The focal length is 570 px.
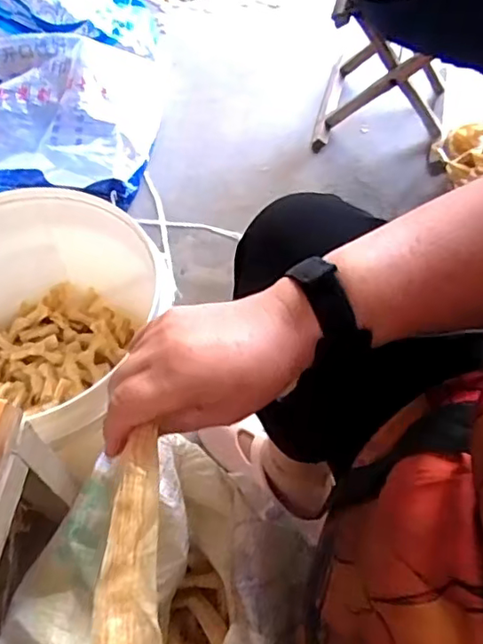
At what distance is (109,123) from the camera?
1.07m

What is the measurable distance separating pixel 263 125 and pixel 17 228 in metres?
0.71

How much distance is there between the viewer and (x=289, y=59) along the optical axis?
1.38 meters

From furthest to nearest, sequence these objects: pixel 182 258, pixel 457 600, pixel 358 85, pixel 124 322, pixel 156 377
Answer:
1. pixel 358 85
2. pixel 182 258
3. pixel 124 322
4. pixel 156 377
5. pixel 457 600

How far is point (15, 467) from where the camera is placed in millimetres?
420

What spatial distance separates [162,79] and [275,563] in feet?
3.60

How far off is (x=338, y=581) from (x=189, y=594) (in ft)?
0.81

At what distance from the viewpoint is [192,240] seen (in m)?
1.05

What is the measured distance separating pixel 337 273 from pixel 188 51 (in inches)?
48.09

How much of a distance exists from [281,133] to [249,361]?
1005 millimetres

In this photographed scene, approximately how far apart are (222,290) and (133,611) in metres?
0.75

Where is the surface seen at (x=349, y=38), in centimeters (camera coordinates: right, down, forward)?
(24.3, -64.1, 125.7)

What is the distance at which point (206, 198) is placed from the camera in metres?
1.16

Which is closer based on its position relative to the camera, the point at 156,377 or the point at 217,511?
the point at 156,377

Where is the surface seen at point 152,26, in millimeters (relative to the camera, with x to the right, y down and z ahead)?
(-218, -724, 1351)

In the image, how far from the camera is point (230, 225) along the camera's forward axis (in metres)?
1.13

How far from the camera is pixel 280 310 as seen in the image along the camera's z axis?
1.102 feet

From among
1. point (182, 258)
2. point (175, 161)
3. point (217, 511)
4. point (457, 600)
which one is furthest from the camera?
point (175, 161)

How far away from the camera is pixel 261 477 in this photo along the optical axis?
733mm

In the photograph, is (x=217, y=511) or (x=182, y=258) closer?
(x=217, y=511)

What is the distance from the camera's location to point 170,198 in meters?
1.13

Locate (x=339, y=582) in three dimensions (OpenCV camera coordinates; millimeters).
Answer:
(59, 157, 357)
